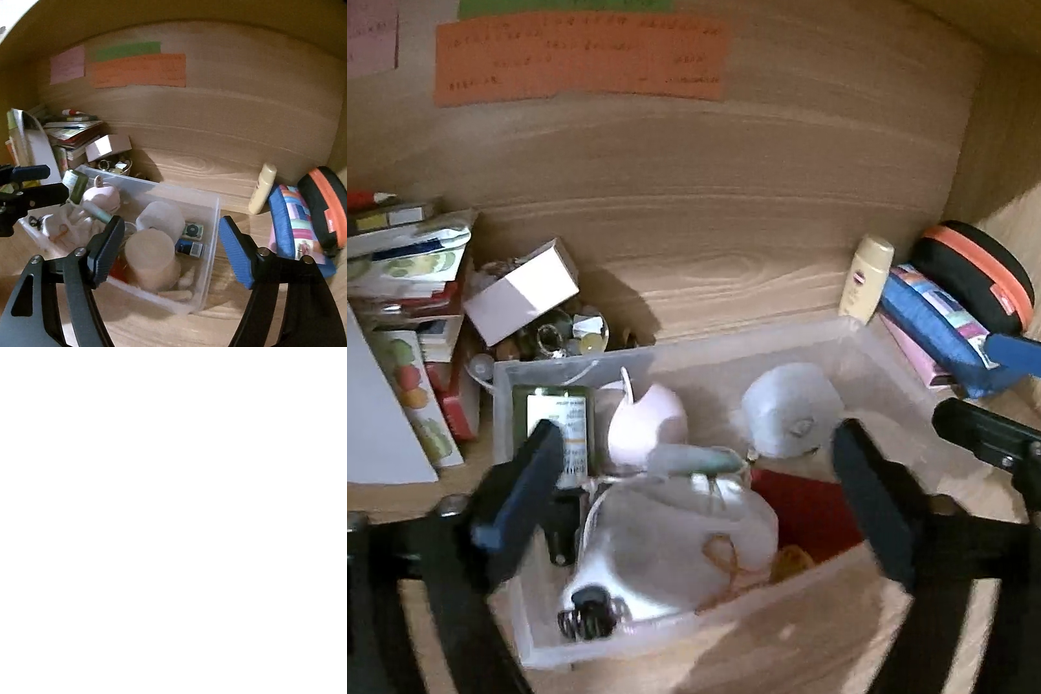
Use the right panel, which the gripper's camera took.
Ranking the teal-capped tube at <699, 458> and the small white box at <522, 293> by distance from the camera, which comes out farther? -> small white box
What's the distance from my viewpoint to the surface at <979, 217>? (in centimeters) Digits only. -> 35.5
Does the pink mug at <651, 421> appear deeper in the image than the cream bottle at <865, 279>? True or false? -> False.
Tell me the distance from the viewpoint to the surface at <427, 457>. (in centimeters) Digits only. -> 20.9
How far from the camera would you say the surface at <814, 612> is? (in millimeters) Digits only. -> 185
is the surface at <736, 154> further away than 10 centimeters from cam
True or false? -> True.
